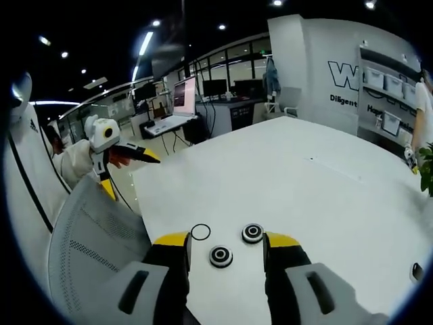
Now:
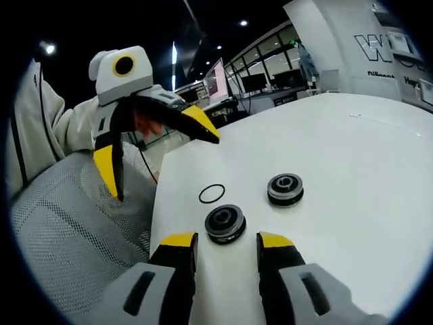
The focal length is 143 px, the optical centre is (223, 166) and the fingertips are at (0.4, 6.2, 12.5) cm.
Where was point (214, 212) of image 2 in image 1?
[214, 250]
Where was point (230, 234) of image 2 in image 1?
[225, 263]
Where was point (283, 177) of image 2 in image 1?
[252, 227]
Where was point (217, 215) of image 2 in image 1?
[217, 252]
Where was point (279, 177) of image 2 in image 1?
[249, 226]
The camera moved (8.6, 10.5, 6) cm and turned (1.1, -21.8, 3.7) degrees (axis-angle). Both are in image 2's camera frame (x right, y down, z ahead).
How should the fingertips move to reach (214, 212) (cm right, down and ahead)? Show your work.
In image 1: (214, 250)
Lens distortion: significant, but it mostly cancels in the depth
Without the rotation = (214, 250) rotated by (-1.1, 21.8, -3.7) degrees = (276, 257)
Parallax in x = 276 - 214 = 62 px
Pixels from centre = 276 - 223 = 53 px
Depth = (focal length · move right - pixels from centre · move ahead) / parallax = (143 · 8.6 - 53 · 6) / 62 = (1229.8 - 318) / 62 = 911.8 / 62 = 14.7 cm
Right of the camera ≈ -1.0 cm
Down from the camera ≈ 5.0 cm
Offset = (right, down, depth) - fingertips = (-1.0, 5.0, 14.7) - (0.4, 6.2, 12.5) = (-1.4, -1.2, 2.2) cm
Would closing now pinch that exact spot? no
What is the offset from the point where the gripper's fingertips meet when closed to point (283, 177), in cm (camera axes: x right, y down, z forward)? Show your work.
In image 1: (252, 227)
Lens distortion: too large to triangulate
Depth by eye ≈ 15.6 cm
Right of the camera ≈ 7.0 cm
Down from the camera ≈ 1.4 cm
Offset = (right, down, depth) - fingertips = (7.0, 1.4, 15.6) - (0.4, 6.2, 12.5) = (6.6, -4.8, 3.1) cm
Would closing now pinch that exact spot? no
